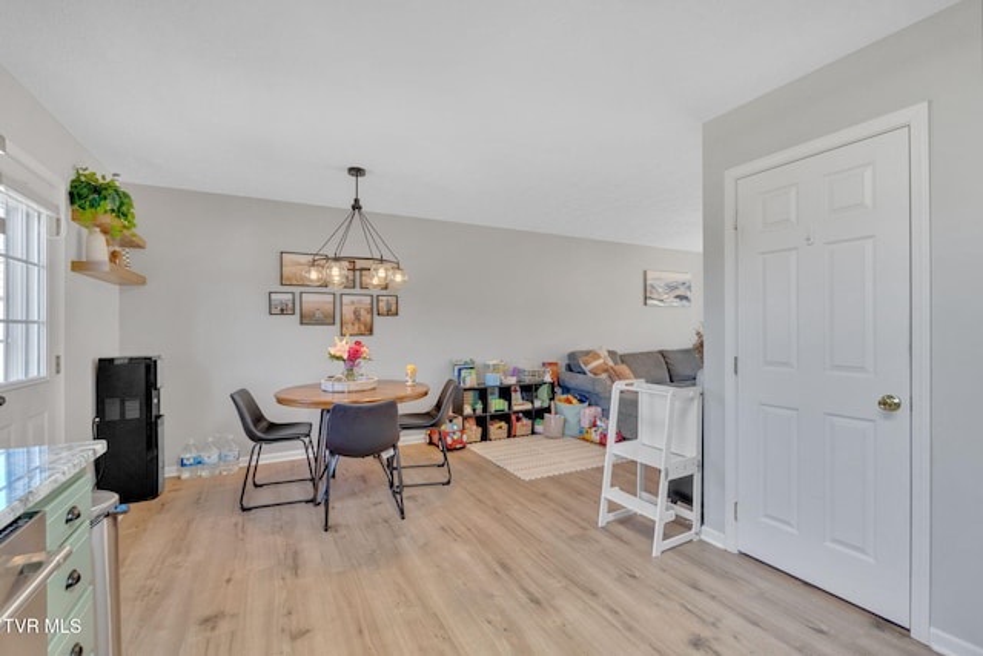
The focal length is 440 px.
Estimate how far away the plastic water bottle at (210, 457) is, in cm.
364.6
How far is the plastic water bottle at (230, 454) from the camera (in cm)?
370.5
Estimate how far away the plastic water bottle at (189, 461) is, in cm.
359.0
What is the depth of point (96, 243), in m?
2.750
